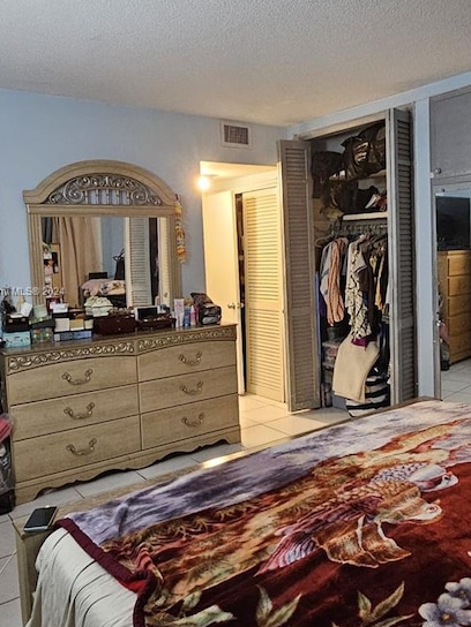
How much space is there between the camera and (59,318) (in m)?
3.74

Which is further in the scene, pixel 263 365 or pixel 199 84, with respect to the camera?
pixel 263 365

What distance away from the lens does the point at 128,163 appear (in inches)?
160

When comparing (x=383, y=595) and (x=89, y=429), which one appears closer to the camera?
(x=383, y=595)

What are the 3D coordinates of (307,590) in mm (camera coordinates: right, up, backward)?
(150, -568, -1165)

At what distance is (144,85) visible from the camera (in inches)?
140

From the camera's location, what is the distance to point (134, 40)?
2.81m

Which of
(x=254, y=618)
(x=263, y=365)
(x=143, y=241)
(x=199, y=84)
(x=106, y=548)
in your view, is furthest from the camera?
(x=263, y=365)

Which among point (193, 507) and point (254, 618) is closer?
point (254, 618)

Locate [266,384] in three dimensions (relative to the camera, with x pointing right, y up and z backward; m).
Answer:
(0.30, -0.67, -5.35)

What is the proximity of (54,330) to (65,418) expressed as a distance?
1.94ft

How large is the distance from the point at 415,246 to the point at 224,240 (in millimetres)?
2003

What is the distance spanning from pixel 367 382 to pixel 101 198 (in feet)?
7.90

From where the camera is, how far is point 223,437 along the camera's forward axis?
4.08m

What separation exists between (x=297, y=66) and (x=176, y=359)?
2020 mm

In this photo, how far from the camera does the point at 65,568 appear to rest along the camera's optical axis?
4.55 feet

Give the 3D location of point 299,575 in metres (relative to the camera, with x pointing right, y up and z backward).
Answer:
(0.14, -0.56, -1.22)

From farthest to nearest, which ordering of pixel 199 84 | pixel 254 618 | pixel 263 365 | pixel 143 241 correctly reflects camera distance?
pixel 263 365 → pixel 143 241 → pixel 199 84 → pixel 254 618

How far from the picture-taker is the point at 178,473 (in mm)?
1871

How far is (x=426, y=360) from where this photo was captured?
3858mm

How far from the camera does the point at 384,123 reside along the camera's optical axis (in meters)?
4.05

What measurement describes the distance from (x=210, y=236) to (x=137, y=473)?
103 inches

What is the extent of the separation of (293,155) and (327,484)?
3.45 metres
